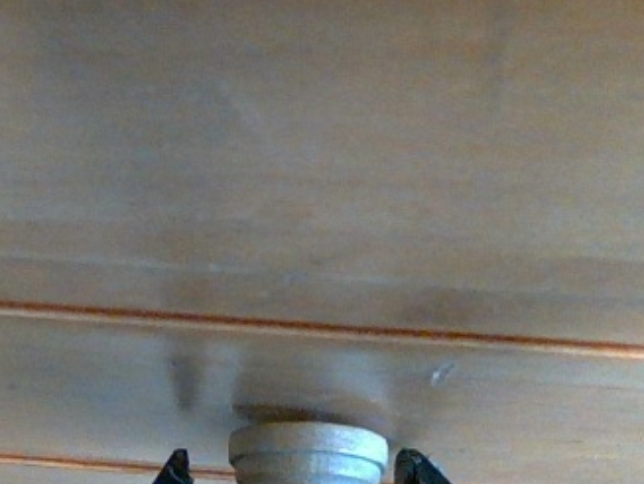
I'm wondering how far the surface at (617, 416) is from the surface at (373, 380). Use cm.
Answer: About 2.6 cm.
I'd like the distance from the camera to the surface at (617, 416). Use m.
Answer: About 0.083 m.
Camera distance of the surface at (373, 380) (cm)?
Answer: About 7.7 cm.
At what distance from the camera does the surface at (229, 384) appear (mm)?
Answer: About 78 mm.
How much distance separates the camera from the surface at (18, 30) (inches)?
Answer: About 1.4 in.
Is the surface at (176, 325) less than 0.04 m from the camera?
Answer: No.
